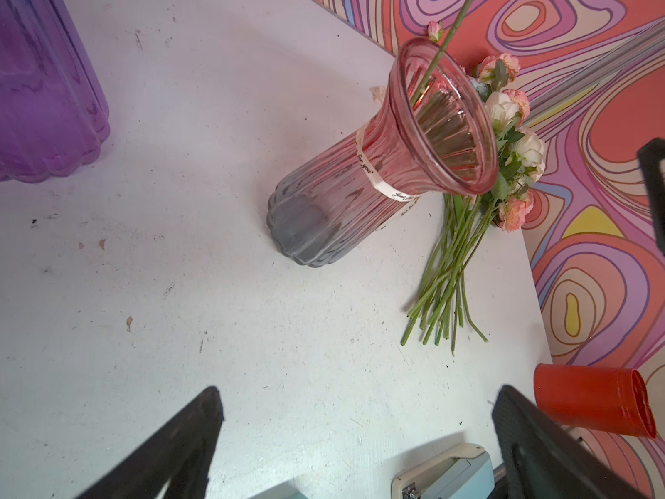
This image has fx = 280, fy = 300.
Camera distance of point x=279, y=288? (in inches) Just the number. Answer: 12.2
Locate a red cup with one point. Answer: x=595, y=399
